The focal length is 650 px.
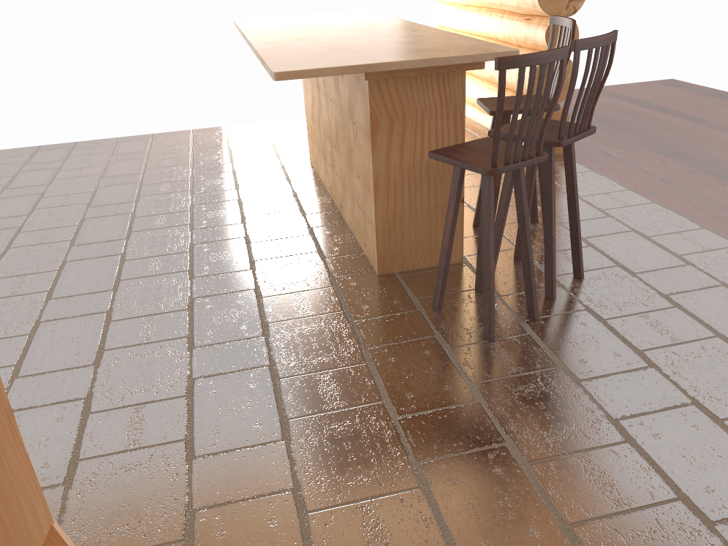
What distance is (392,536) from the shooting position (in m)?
2.11

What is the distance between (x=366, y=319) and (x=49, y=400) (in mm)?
1529

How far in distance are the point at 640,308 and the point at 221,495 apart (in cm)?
227

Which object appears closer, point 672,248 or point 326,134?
point 672,248

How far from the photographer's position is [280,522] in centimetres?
219

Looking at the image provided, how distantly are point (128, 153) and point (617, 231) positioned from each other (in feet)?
16.0

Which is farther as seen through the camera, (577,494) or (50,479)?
(50,479)

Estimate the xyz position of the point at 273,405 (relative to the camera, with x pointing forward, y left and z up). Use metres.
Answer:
(2.77, 0.39, -0.56)

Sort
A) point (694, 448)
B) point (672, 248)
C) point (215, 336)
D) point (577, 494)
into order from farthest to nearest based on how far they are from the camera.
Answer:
1. point (672, 248)
2. point (215, 336)
3. point (694, 448)
4. point (577, 494)

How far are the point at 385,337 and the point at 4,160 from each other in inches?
212

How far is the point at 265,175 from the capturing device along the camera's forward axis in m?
5.74

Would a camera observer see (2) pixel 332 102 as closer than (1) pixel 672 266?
No

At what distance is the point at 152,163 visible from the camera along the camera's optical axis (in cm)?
630

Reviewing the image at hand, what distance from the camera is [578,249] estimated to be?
358cm

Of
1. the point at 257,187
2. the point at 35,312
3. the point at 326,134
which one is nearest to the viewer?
the point at 35,312

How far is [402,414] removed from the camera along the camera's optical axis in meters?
2.67

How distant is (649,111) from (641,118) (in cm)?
37

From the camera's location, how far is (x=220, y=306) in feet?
11.8

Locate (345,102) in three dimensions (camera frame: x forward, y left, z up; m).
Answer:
(4.01, 0.12, 1.05)

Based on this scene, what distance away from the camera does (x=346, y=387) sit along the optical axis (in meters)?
2.86

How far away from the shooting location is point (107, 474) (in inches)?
96.4

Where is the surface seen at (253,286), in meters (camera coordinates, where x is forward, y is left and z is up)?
(3.79, 0.65, -0.08)

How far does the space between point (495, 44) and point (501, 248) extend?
128 cm
